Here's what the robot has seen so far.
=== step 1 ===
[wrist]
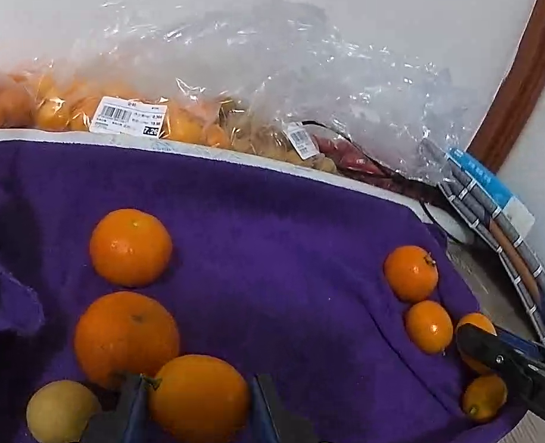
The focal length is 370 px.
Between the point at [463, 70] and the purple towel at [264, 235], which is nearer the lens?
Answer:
purple towel at [264, 235]
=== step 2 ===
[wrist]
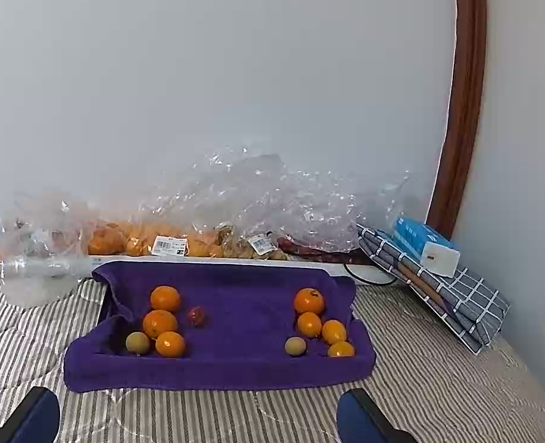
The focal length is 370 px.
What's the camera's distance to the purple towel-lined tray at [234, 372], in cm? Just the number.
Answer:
36.1
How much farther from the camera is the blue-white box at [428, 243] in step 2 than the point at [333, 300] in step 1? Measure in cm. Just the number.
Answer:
41.1
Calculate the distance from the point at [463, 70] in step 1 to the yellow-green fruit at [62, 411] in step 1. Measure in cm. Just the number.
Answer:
67.2
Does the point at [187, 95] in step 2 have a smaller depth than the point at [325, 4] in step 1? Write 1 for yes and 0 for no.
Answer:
0
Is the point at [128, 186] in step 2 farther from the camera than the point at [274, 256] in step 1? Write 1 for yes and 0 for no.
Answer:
1
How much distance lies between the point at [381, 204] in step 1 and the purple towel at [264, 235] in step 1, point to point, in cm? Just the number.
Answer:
11.9
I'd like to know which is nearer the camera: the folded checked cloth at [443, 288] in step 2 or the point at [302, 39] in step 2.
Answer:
folded checked cloth at [443, 288] in step 2
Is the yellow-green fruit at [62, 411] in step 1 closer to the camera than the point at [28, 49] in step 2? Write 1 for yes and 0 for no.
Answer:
1
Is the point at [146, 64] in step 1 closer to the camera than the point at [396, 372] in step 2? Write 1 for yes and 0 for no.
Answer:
1
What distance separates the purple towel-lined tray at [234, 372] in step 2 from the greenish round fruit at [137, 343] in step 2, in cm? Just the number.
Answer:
11.6
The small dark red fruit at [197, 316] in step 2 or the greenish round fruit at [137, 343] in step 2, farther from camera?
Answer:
small dark red fruit
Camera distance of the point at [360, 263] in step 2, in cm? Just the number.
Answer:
66.9
